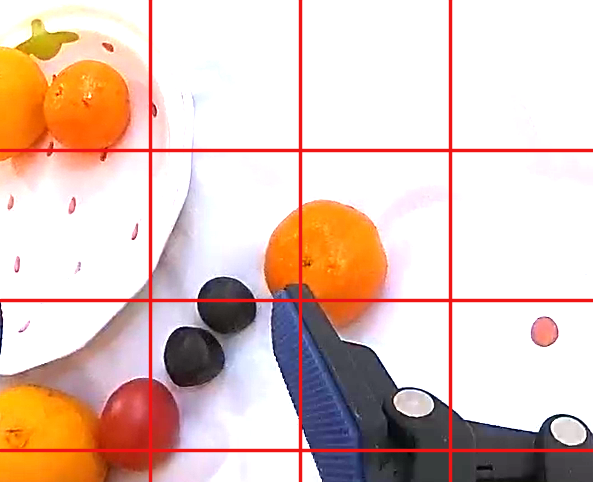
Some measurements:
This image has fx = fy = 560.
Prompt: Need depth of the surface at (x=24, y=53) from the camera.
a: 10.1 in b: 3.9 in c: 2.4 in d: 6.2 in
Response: a

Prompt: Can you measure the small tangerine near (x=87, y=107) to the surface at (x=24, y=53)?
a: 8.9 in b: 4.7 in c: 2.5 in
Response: c

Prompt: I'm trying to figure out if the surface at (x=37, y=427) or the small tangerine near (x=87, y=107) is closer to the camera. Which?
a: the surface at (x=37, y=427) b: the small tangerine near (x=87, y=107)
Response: a

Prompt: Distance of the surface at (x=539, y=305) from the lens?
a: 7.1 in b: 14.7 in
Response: a

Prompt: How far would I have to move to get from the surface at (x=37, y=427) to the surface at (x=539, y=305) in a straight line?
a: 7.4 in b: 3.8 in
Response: a

